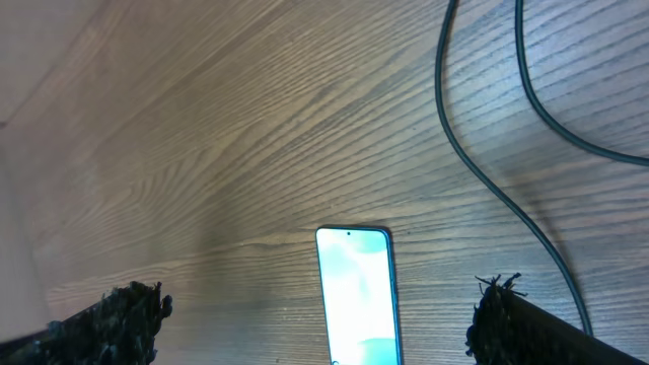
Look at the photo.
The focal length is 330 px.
Would moving the gripper 80mm in its pointing direction leave it still before the phone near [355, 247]?

yes

Is the phone to the gripper's left or to its right?

right

